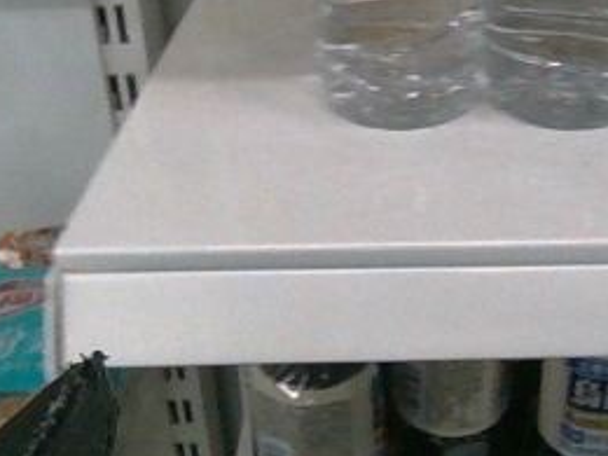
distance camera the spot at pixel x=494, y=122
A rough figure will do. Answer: 35 centimetres.
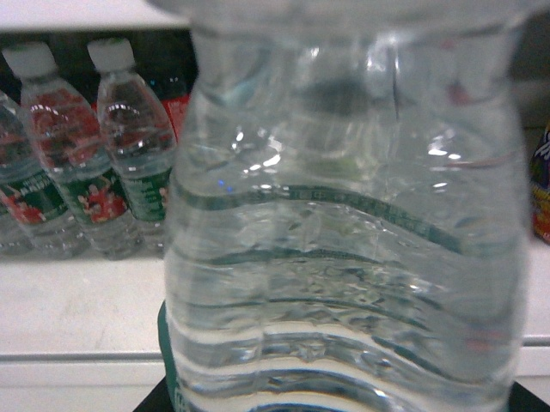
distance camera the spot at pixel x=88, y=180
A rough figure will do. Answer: 31 centimetres.
